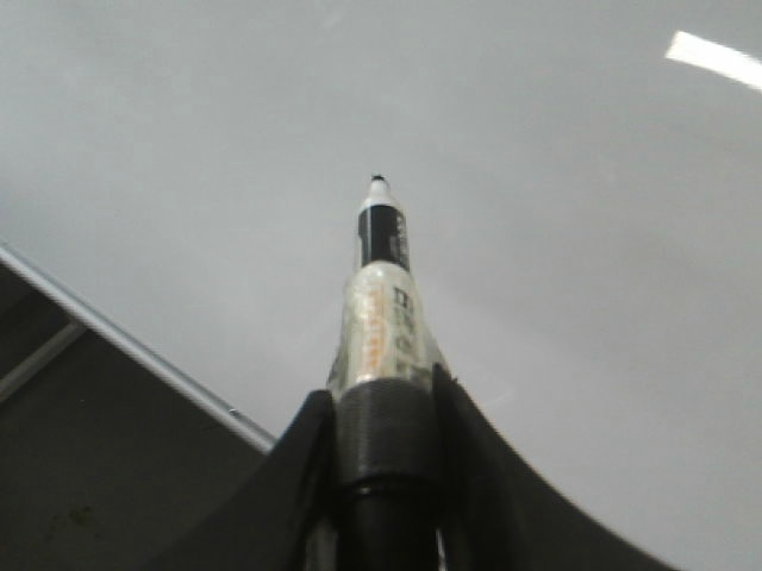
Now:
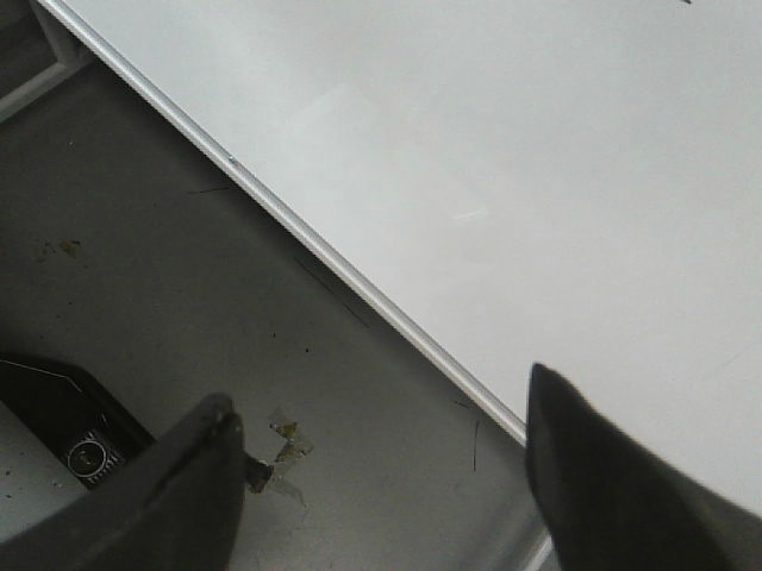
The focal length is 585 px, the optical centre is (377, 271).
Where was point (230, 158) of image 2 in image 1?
[231, 411]
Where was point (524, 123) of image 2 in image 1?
[531, 328]
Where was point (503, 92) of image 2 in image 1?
[500, 301]
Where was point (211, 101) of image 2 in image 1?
[205, 355]
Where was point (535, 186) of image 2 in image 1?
[560, 391]
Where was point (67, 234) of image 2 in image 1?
[77, 503]
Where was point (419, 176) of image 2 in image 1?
hidden
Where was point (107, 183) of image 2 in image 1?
[118, 438]
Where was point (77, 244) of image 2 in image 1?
[88, 511]
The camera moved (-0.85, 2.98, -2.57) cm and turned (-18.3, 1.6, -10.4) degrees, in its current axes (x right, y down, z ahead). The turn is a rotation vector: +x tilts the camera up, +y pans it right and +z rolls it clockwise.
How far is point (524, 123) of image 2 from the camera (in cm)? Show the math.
In image 1: (531, 328)
Lens distortion: small
With the camera's turn undone = (531, 328) rotated by (18.3, -1.6, 10.4) degrees = (520, 166)
Parallax in y = 166 - 123 = 43 px
Pixels from centre = 166 - 271 = -105 px
Depth = (focal length * move down - pixels from centre * move ahead) / parallax = (585 * 2.98 - (-105) * (-2.57)) / 43 = (1743.3 - 269.85) / 43 = 1473.45 / 43 = 34.3 cm
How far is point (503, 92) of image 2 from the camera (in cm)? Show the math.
In image 1: (500, 301)
Lens distortion: small
With the camera's turn undone = (500, 301) rotated by (18.3, -1.6, 10.4) degrees = (496, 133)
Parallax in y = 133 - 92 = 41 px
Pixels from centre = 133 - 271 = -138 px
Depth = (focal length * move down - pixels from centre * move ahead) / parallax = (585 * 2.98 - (-138) * (-2.57)) / 41 = (1743.3 - 354.66) / 41 = 1388.64 / 41 = 33.9 cm
